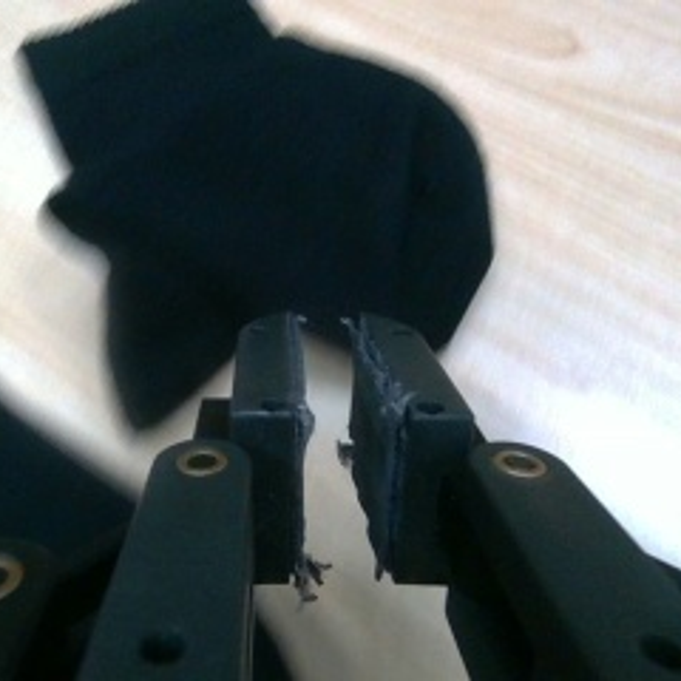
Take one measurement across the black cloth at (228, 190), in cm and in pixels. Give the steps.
Real size ≈ 11.2 cm
Opposite edges: (74, 232), (463, 127)
Size in pixels = √((463 - 74)² + (232 - 127)²) = 403 px
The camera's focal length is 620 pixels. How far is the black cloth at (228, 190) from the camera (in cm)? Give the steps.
Depth = focal length · real size / size in pixels = 620 · 11.2 / 403 = 17.2 cm
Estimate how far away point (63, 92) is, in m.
0.18
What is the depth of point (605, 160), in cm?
17.0
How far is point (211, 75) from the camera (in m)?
0.18
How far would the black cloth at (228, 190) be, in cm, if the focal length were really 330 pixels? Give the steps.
Depth = focal length · real size / size in pixels = 330 · 11.2 / 403 = 9.2 cm
